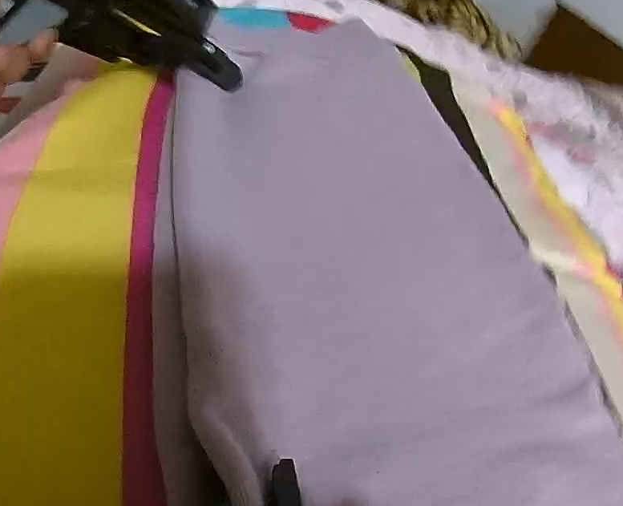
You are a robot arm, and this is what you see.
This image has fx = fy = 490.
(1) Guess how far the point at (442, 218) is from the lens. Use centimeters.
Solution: About 24 cm.
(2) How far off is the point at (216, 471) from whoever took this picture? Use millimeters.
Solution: About 114 mm.
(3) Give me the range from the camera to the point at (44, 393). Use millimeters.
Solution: About 118 mm.
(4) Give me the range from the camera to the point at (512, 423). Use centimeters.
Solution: About 17 cm.
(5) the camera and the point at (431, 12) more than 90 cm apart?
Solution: Yep.
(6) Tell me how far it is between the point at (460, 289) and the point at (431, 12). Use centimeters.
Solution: About 183 cm.
